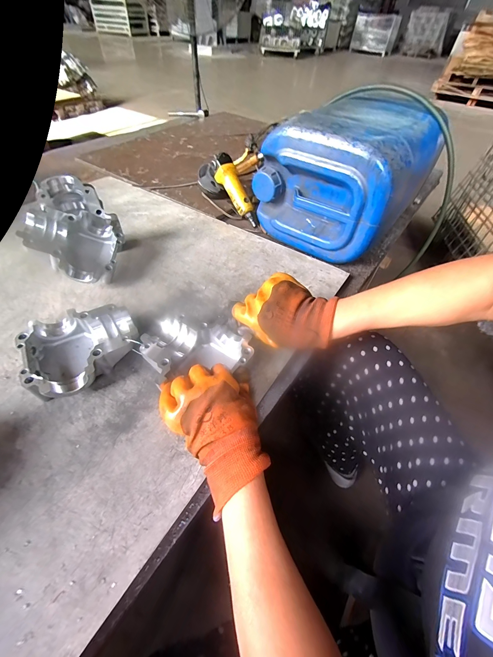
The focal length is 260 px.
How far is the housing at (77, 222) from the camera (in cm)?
48.3
